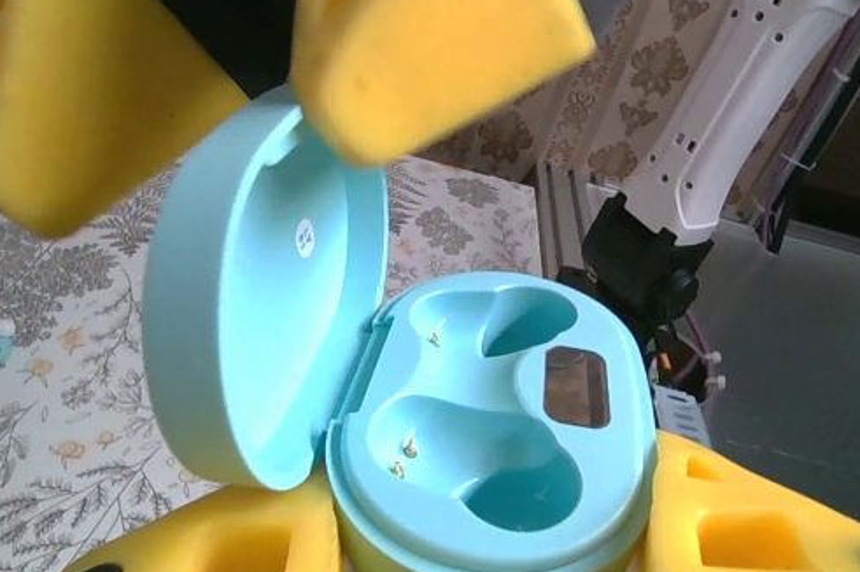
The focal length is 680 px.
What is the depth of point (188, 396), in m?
0.063
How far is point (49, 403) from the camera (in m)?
0.415
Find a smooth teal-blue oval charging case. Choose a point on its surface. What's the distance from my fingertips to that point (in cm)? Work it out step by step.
Where the fingertips would meet: pixel (490, 481), depth ≈ 9.4 cm
Smooth teal-blue oval charging case: pixel (473, 410), depth ≈ 8.5 cm
Forward = object depth − fingertip depth = 8.5 − 9.4 = -0.9 cm
Right of the fingertips ≈ -0.2 cm
Down from the fingertips ≈ -1.2 cm
Distance = √(forward² + right² + down²) = √((-0.9)² + (-0.2)² + (-1.2)²) = 1.5 cm
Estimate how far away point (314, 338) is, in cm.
9.2
